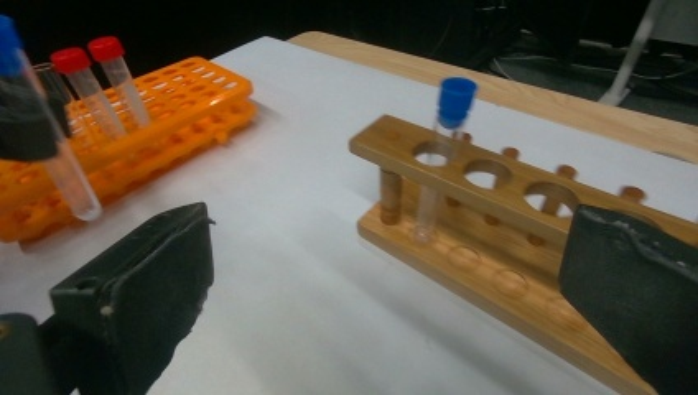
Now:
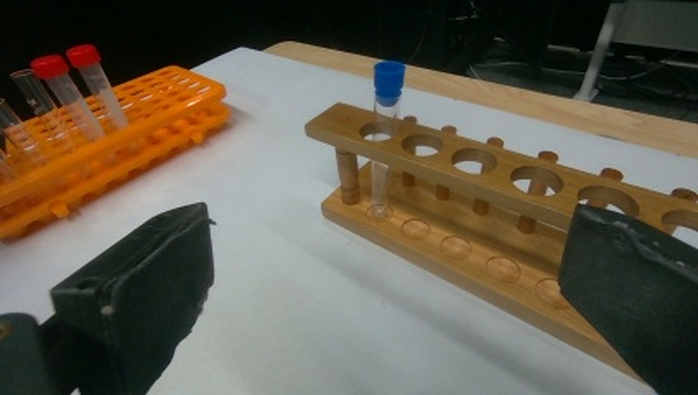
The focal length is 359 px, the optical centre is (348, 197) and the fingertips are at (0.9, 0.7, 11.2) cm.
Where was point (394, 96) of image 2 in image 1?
[459, 118]
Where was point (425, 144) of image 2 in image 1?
[486, 170]
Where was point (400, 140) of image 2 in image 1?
[461, 167]
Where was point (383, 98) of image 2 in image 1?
[447, 120]
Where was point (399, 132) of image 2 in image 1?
[459, 156]
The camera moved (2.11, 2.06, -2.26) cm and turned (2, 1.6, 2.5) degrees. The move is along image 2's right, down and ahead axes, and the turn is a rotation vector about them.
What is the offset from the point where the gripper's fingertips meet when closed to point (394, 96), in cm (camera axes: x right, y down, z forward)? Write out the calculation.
Match in image 1: (459, 118)
Lens distortion: small
With the camera's turn undone = (459, 118) rotated by (-2, -1.6, -2.5) degrees = (444, 127)
Parallax in x = 444 − 394 = 50 px
Pixels from centre = 444 − 348 = 96 px
Depth = (focal length × move right − pixels from centre × move ahead) / parallax = (359 × 2.11 − 96 × (-2.26)) / 50 = (757.49 − (-216.96)) / 50 = 974.45 / 50 = 19.5 cm
Right of the camera = (x − centre x) × depth / focal length = (394 − 348) × 19.5 / 359 = 2.5 cm
Down from the camera = (y − centre y) × depth / focal length = (96 − 197) × 19.5 / 359 = -5.5 cm
Offset = (right, down, depth) − fingertips = (2.5, -5.5, 19.5) − (0.9, 0.7, 11.2) = (1.6, -6.2, 8.3) cm
Between the fingers? no
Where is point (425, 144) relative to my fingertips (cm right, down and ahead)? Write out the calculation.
Match in image 1: (486, 170)
Lens distortion: small
With the camera's turn undone = (486, 170) rotated by (-2, -1.6, -2.5) degrees = (473, 177)
Parallax in x = 473 − 425 = 48 px
Pixels from centre = 473 − 348 = 125 px
Depth = (focal length × move right − pixels from centre × move ahead) / parallax = (359 × 2.11 − 125 × (-2.26)) / 48 = (757.49 − (-282.5)) / 48 = 1039.99 / 48 = 21.7 cm
Right of the camera = (x − centre x) × depth / focal length = (425 − 348) × 21.7 / 359 = 4.7 cm
Down from the camera = (y − centre y) × depth / focal length = (144 − 197) × 21.7 / 359 = -3.2 cm
Offset = (right, down, depth) − fingertips = (4.7, -3.2, 21.7) − (0.9, 0.7, 11.2) = (3.8, -3.9, 10.5) cm
Between the fingers? no
